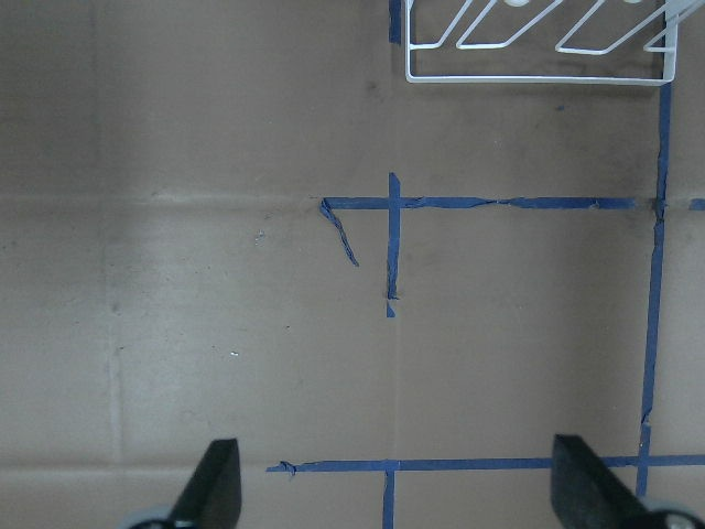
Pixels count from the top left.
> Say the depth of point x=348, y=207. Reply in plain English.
Maybe 17.7 inches.
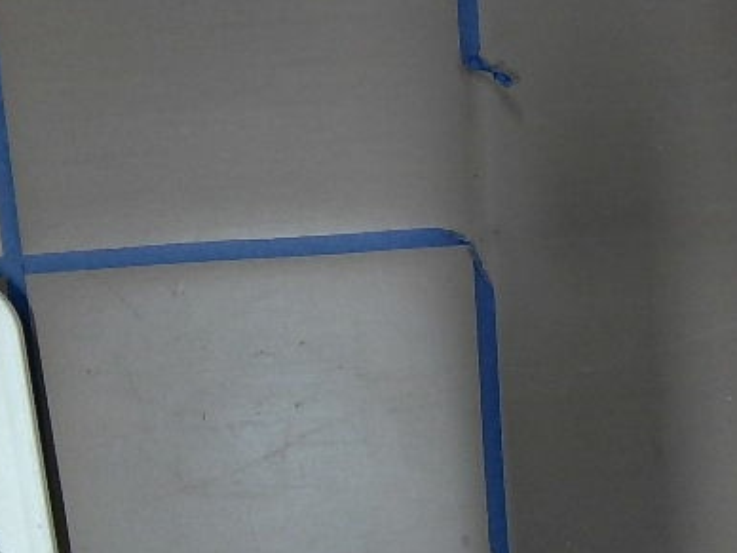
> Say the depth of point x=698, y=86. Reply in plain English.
Maybe 16.8 inches.
